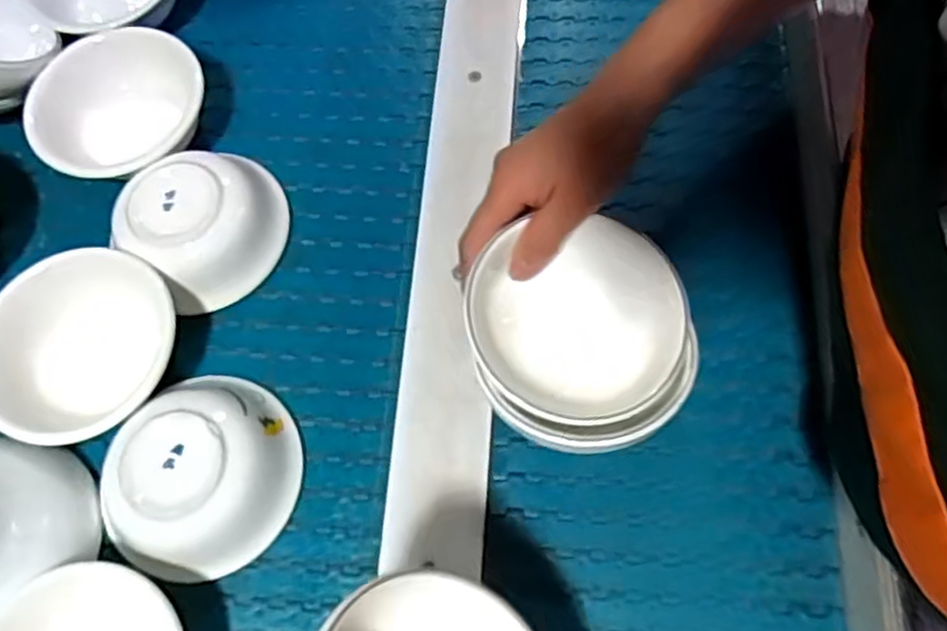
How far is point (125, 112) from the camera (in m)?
0.469
